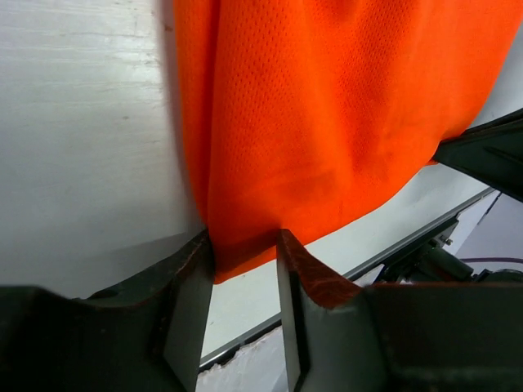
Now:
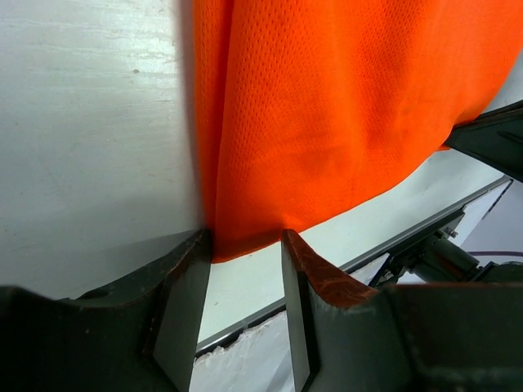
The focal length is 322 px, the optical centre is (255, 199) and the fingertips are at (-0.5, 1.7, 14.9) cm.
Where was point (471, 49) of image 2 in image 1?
[451, 71]
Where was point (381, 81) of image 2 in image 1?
[362, 110]
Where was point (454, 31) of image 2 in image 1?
[433, 60]
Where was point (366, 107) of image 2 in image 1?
[350, 133]
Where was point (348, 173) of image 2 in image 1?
[335, 197]
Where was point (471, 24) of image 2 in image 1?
[450, 51]
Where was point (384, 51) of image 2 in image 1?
[364, 83]
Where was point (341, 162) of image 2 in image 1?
[327, 188]
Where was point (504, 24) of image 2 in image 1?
[482, 46]
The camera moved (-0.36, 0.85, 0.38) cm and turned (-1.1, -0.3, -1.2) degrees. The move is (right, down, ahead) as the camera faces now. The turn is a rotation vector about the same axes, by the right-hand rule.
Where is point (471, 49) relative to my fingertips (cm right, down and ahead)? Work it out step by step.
Match in image 1: (451, 71)
Lens distortion: small
Corrected for the turn = (451, 71) rotated by (1.1, 0.3, 1.2) degrees = (458, 68)
Disparity in y = 68 - 49 = 19 px
Pixels from centre = 68 - 199 = -131 px
Depth = (focal length · move down - pixels from centre · move ahead) / disparity = (322 · 0.85 - (-131) · 0.38) / 19 = (273.7 - (-49.78)) / 19 = 323.48 / 19 = 17.0 cm
Right of the camera ≈ 11.5 cm
Down from the camera ≈ -8.1 cm
From the fingertips = (right, down, depth) - fingertips = (11.5, -8.1, 17.0) - (-0.5, 1.7, 14.9) = (12.0, -9.8, 2.1) cm
Between the fingers? no
